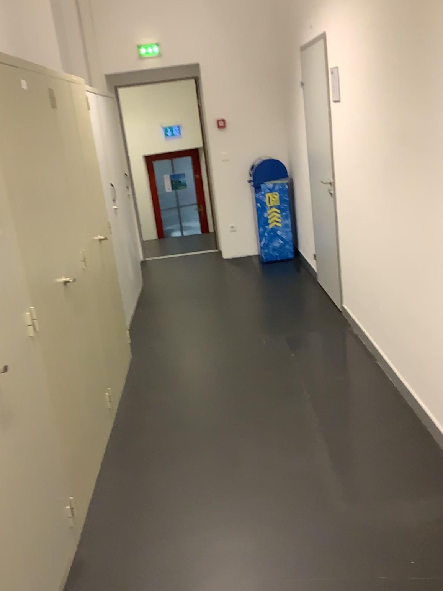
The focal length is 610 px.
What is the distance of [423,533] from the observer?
7.45 feet

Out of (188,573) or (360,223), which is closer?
(188,573)

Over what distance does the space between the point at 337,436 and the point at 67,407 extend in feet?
4.26

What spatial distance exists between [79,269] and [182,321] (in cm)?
177

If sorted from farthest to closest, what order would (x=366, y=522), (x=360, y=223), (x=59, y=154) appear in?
1. (x=360, y=223)
2. (x=59, y=154)
3. (x=366, y=522)

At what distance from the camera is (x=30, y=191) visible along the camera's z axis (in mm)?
2466

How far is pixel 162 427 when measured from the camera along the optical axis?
327 centimetres

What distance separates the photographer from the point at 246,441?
120 inches

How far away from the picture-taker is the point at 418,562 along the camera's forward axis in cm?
214

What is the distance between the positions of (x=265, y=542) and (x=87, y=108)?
3.21m

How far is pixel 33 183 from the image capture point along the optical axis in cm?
252

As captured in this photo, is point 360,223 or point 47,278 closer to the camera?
point 47,278

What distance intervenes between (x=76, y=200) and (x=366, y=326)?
1.94 metres

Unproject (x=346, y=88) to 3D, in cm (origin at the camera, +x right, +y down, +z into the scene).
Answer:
(74, -123, 362)

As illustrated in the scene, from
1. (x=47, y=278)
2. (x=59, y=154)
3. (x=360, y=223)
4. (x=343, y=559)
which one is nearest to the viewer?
(x=343, y=559)

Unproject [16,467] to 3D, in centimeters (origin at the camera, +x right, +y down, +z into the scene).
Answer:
(-65, 54, 192)

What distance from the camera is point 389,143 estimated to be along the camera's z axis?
2.94m

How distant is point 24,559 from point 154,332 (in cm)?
283

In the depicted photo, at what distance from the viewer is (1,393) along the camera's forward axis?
186 cm

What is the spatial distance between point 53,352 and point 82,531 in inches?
29.0

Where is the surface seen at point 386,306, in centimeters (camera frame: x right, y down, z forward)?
(90, 6, 334)

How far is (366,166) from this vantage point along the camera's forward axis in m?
3.43

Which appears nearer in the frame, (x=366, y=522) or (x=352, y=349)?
(x=366, y=522)
